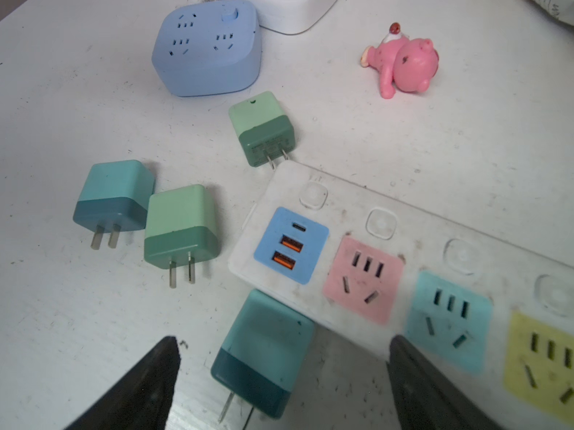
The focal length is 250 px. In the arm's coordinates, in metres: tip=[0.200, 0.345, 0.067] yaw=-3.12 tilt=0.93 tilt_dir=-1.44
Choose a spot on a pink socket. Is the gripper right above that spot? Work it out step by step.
Pink socket: pixel (362, 277)
Going straight down, the gripper lands at: (290, 344)
Gap right in the image ≈ 0.039 m
Gap up in the image ≈ 0.029 m
Image right, in the arm's axes = (cos(yaw), sin(yaw)) = (cos(-3.12), sin(-3.12)) = (-1.000, -0.022)
Image up, in the arm's axes = (-sin(yaw), cos(yaw)) = (0.022, -1.000)
Move = gap right × image right + gap up × image up = 0.039 × (-1.000, -0.022) + 0.029 × (0.022, -1.000) = (-0.038, -0.030) m
Goal = tip + move = (0.200, 0.345) + (-0.038, -0.030) = (0.162, 0.315) m
Distance to move = √((-0.038)² + (-0.030)²) = 0.048 m
Lined up (within 0.02 m)? 0.048 ≥ 0.02, so no
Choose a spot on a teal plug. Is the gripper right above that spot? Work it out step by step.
Teal plug: pixel (262, 352)
Going straight down, the gripper lands at: (290, 344)
Gap right in the image ≈ -0.014 m
Gap up in the image ≈ -0.004 m
Image right, in the arm's axes = (cos(yaw), sin(yaw)) = (cos(-3.12), sin(-3.12)) = (-1.000, -0.022)
Image up, in the arm's axes = (-sin(yaw), cos(yaw)) = (0.022, -1.000)
Move = gap right × image right + gap up × image up = -0.014 × (-1.000, -0.022) + (-0.004) × (0.022, -1.000) = (0.014, 0.004) m
Goal = tip + move = (0.200, 0.345) + (0.014, 0.004) = (0.214, 0.349) m
Distance to move = √(0.014² + 0.004²) = 0.015 m
Lined up (within 0.02 m)? 0.015 < 0.02, so yes
